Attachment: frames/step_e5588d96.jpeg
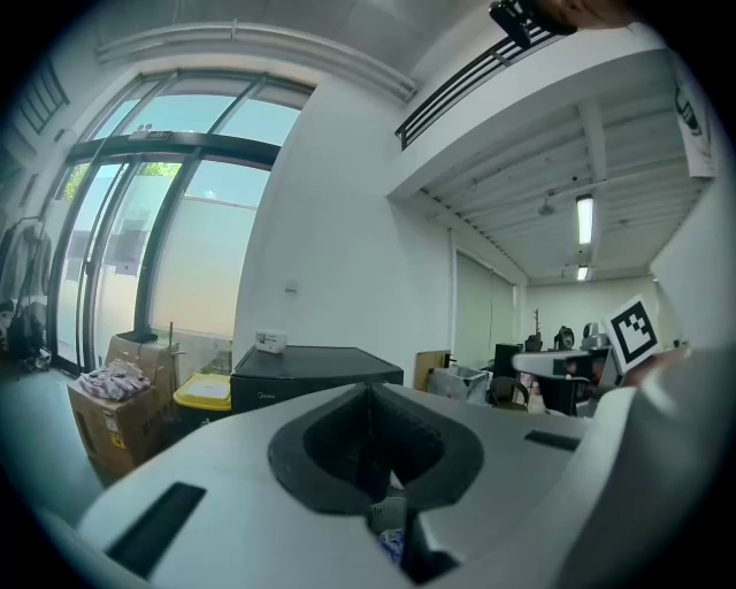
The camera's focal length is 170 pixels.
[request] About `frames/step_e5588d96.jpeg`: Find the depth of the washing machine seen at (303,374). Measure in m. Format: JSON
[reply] {"value_m": 0.50}
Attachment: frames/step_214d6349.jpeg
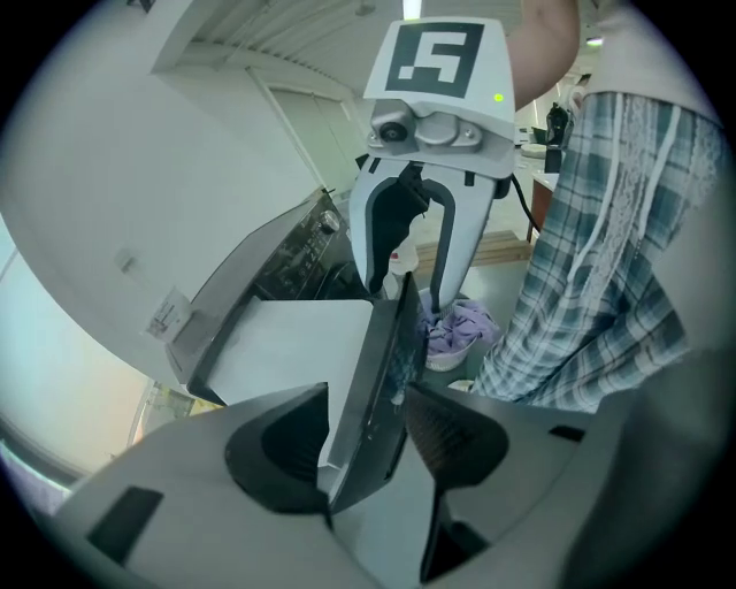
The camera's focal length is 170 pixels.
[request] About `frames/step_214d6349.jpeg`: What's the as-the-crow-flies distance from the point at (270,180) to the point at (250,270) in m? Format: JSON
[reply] {"value_m": 1.50}
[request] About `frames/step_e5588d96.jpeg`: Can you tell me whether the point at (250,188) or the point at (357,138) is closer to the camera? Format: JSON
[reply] {"value": "point at (250,188)"}
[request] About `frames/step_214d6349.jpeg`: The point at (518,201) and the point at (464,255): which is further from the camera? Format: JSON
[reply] {"value": "point at (518,201)"}
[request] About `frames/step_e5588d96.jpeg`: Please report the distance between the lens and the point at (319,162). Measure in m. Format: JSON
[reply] {"value_m": 1.46}
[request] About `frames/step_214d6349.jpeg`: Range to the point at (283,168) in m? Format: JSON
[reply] {"value_m": 1.40}
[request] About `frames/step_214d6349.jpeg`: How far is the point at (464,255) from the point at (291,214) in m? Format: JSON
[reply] {"value_m": 0.57}
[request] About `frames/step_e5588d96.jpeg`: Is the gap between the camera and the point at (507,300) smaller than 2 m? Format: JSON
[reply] {"value": false}
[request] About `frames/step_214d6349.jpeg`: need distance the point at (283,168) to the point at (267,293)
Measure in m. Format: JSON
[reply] {"value_m": 1.80}
